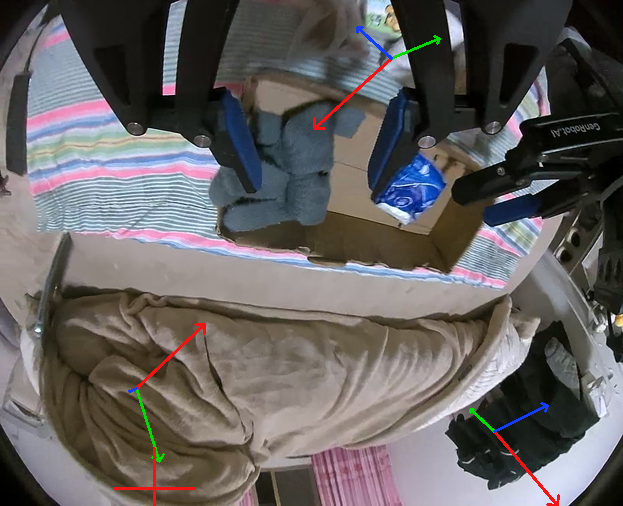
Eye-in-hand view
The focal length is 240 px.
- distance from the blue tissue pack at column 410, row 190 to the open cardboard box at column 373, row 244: 2.7 in
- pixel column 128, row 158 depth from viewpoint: 6.5 in
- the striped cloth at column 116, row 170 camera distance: 6.8 in
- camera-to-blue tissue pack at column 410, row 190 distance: 8.8 in
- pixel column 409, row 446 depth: 69.8 in
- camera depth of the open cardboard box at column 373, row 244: 9.2 in
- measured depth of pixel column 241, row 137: 3.2 in
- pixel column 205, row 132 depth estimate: 2.7 in
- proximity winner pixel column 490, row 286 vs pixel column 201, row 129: pixel column 201, row 129
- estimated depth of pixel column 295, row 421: 14.1 in
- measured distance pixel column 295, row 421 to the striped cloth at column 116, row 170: 18.4 in
